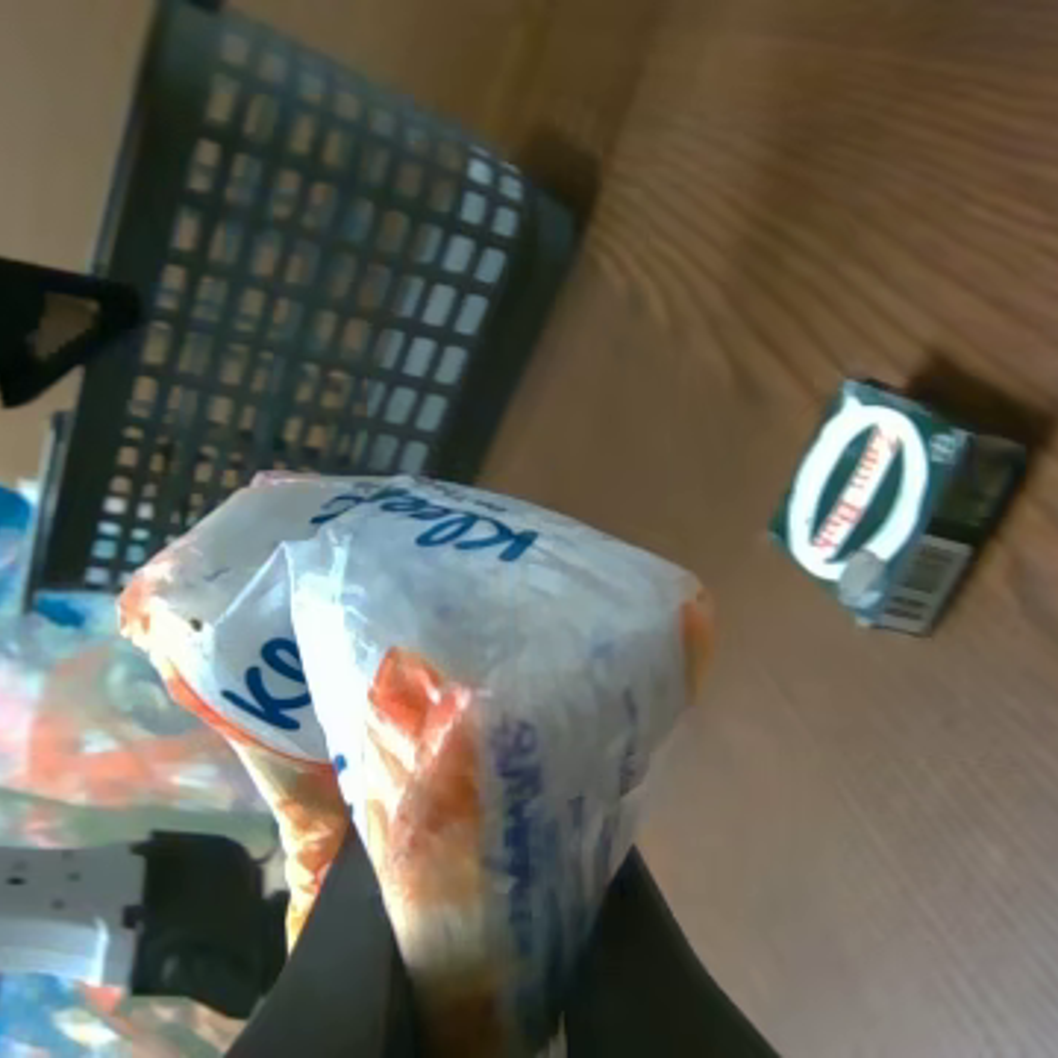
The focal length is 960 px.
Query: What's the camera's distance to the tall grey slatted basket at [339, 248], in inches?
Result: 22.8 in
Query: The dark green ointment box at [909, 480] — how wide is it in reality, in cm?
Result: 6.4 cm
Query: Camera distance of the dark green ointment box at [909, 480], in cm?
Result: 27.8 cm
